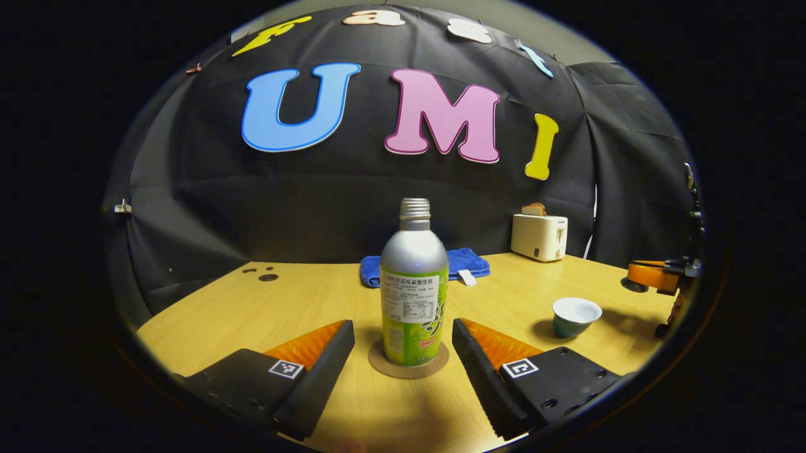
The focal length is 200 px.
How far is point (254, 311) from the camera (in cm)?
24.9
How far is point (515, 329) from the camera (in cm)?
22.3
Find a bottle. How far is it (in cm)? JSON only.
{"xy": [414, 296], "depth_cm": 15.1}
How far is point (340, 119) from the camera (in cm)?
40.7
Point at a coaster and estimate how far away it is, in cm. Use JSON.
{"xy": [408, 365], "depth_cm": 16.4}
